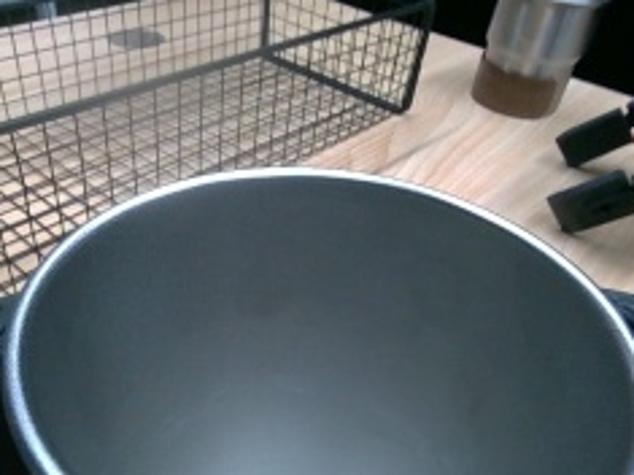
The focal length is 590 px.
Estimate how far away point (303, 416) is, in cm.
12.9
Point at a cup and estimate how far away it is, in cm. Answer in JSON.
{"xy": [549, 4], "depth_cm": 38.6}
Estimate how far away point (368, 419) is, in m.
0.12
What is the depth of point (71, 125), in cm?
37.7
